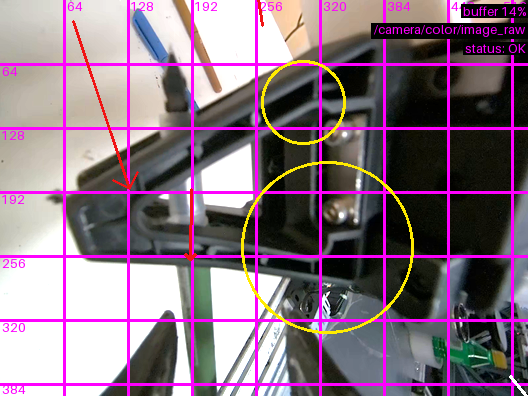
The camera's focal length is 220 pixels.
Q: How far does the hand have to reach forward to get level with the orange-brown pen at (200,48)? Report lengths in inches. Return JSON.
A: {"estimate_in": 12.5}
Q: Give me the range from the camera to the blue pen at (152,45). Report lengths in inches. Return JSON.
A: {"estimate_in": 10.8}
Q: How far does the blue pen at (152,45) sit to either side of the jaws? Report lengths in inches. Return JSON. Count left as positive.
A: {"left_in": 3.8}
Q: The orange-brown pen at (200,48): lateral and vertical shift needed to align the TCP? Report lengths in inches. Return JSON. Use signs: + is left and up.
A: {"left_in": 1.6, "up_in": 4.9}
